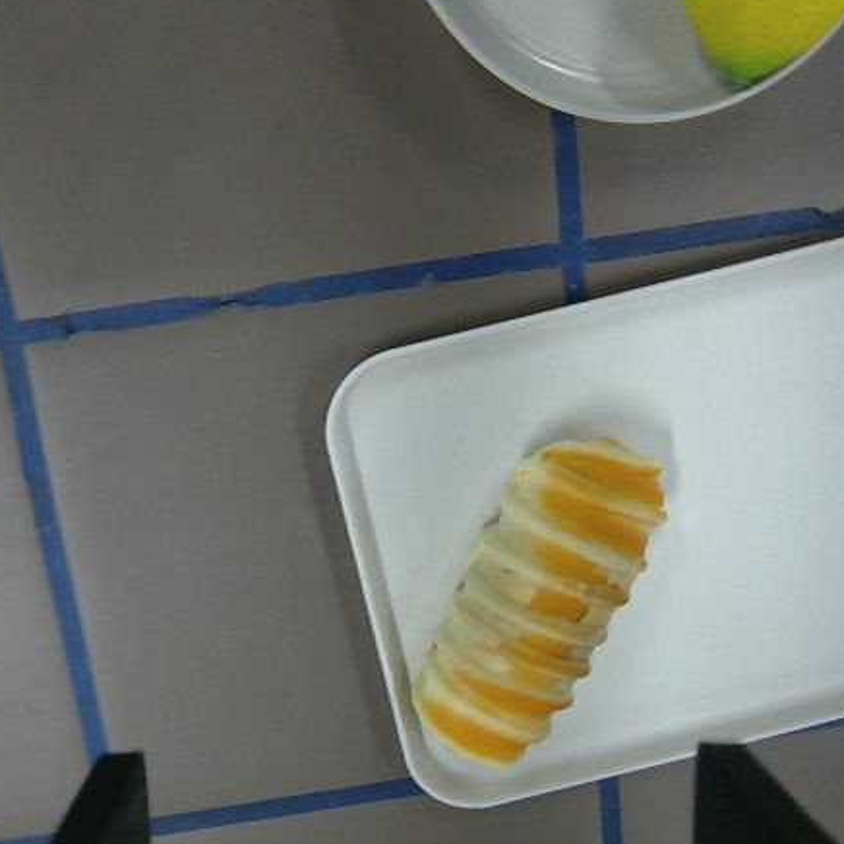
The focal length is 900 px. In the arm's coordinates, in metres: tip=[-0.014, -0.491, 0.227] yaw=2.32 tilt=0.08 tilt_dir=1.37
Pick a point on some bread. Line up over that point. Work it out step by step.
Bread: at (558, 560)
Spot straight below the gripper: (351, 481)
Offset right in the image ≈ 0.081 m
Offset up in the image ≈ -0.027 m
Image right, in the arm's axes = (cos(yaw), sin(yaw)) = (cos(2.32), sin(2.32)) = (-0.681, 0.732)
Image up, in the arm's axes = (-sin(yaw), cos(yaw)) = (-0.732, -0.681)
Move = offset right × image right + offset up × image up = 0.081 × (-0.681, 0.732) + (-0.027) × (-0.732, -0.681) = (-0.035, 0.078) m
Target = tip + move = (-0.014, -0.491) + (-0.035, 0.078) = (-0.049, -0.413) m
Length of the move = √((-0.035)² + 0.078²) = 0.085 m
Lined up before moving (within 0.02 m)? 0.085 ≥ 0.02, so no
